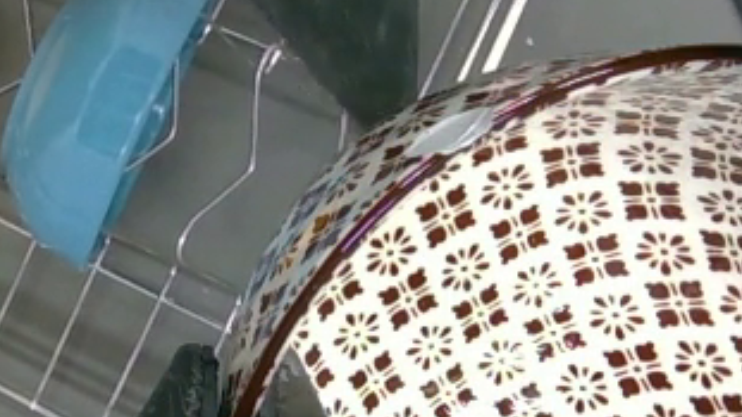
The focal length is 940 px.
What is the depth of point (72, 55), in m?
0.310
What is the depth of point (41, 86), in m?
0.315
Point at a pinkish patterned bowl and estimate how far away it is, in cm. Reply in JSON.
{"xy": [580, 296], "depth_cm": 16.7}
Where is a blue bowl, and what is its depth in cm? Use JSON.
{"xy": [91, 106], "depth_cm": 30.8}
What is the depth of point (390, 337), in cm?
16.3
